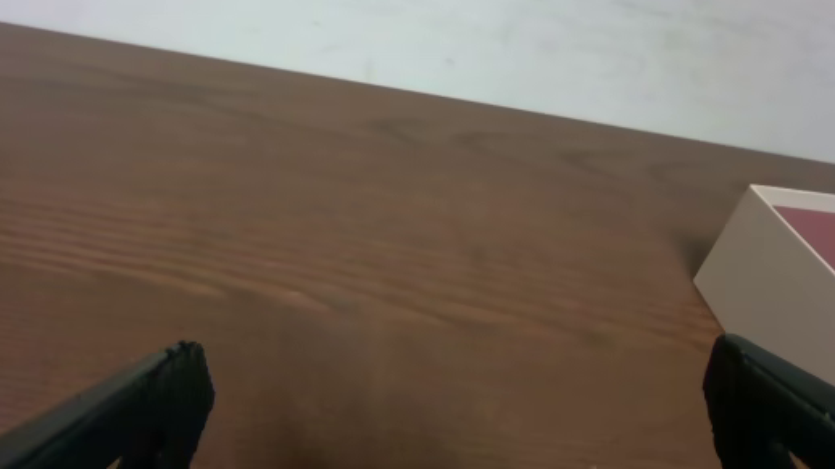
How far forward until the jaws are level with the box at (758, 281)?
(A) 201 mm (B) 121 mm
Answer: A
Sideways distance, fingertips to the box?
(A) left 200 mm (B) right 200 mm
Answer: B
